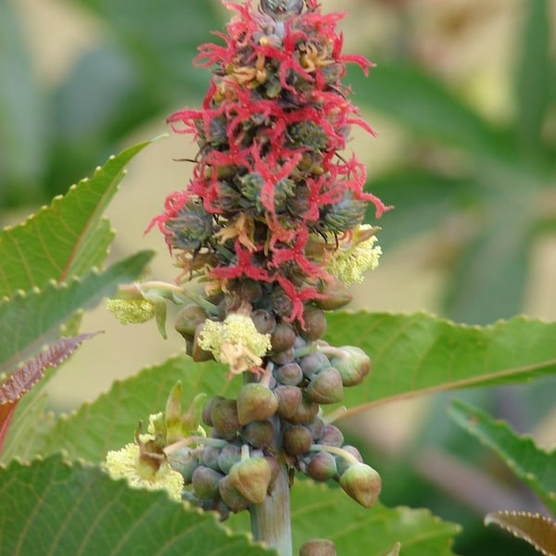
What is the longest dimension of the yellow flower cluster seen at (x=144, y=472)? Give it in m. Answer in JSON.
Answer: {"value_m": 0.018}
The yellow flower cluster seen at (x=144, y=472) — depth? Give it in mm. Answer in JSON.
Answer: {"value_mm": 365}
